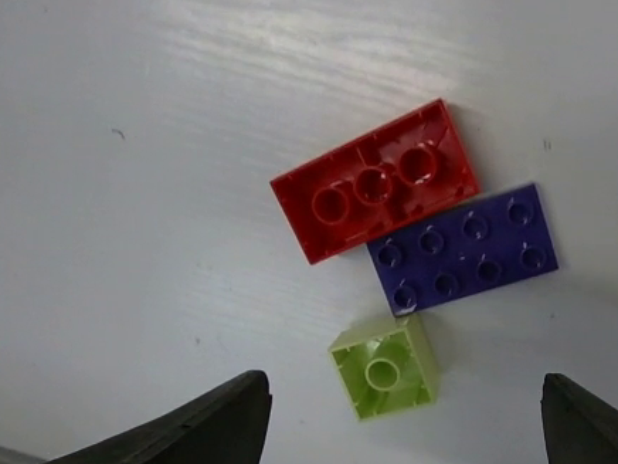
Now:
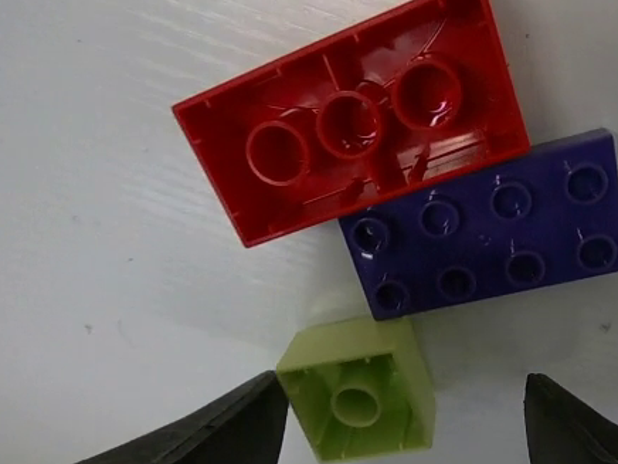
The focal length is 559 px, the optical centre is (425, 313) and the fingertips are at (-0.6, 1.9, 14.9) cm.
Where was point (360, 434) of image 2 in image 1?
[386, 396]
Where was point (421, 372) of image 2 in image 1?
[427, 353]
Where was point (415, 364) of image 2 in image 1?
[422, 345]
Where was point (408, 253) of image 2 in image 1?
[413, 266]
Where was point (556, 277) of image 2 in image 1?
[509, 277]
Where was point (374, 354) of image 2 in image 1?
[394, 334]
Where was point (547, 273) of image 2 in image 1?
[503, 274]
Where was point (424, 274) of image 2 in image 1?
[424, 280]
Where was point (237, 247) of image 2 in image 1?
[303, 273]
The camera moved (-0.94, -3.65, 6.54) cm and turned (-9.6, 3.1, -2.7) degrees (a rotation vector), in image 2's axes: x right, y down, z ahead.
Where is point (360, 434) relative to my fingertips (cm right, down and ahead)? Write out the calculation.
Match in image 1: (386, 396)
Lens distortion: small
Without the rotation = (386, 396) rotated by (9.6, -3.1, 2.7) degrees = (354, 299)
Disparity in y = 299 - 434 = -135 px
Pixels from centre = 299 - 313 = -14 px
Depth = (focal length * move down - pixels from centre * move ahead) / disparity = (559 * (-3.65) - (-14) * 6.54) / (-135) = (-2040.35 - (-91.56)) / (-135) = -1948.79 / (-135) = 14.4 cm
Right of the camera = (x - centre x) * depth / focal length = (360 - 425) * 14.4 / 559 = -1.7 cm
Down from the camera = (y - centre y) * depth / focal length = (434 - 313) * 14.4 / 559 = 3.1 cm
From the fingertips = (right, down, depth) - fingertips = (-1.7, 3.1, 14.4) - (-0.6, 1.9, 14.9) = (-1.1, 1.2, -0.5) cm
Between the fingers? yes
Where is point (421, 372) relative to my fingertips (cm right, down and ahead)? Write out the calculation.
Match in image 1: (427, 353)
Lens distortion: small
Without the rotation = (427, 353) rotated by (9.6, -3.1, 2.7) degrees = (397, 258)
Disparity in y = 258 - 372 = -114 px
Pixels from centre = 258 - 313 = -55 px
Depth = (focal length * move down - pixels from centre * move ahead) / disparity = (559 * (-3.65) - (-55) * 6.54) / (-114) = (-2040.35 - (-359.7)) / (-114) = -1680.65 / (-114) = 14.7 cm
Right of the camera = (x - centre x) * depth / focal length = (421 - 425) * 14.7 / 559 = -0.1 cm
Down from the camera = (y - centre y) * depth / focal length = (372 - 313) * 14.7 / 559 = 1.6 cm
From the fingertips = (right, down, depth) - fingertips = (-0.1, 1.6, 14.7) - (-0.6, 1.9, 14.9) = (0.5, -0.3, -0.2) cm
Between the fingers? yes
